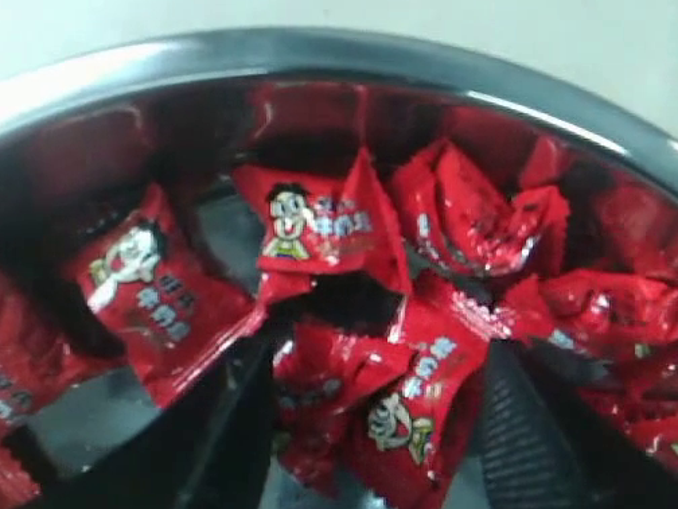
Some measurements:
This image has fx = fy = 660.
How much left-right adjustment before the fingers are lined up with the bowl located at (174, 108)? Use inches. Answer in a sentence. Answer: Centering the tool tip on the bowl located at (174, 108) calls for a sideways translation of 1.3 inches to the left.
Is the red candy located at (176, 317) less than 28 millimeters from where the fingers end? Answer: no
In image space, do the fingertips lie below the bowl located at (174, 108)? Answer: Yes.
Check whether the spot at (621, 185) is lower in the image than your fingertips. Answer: No.
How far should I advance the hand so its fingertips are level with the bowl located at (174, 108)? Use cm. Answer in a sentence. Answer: Along the gripper's pointing direction, the bowl located at (174, 108) lies ahead of the fingertips by 0.5 centimeters.
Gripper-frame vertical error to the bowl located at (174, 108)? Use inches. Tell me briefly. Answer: The gripper should go 1.9 inches up.
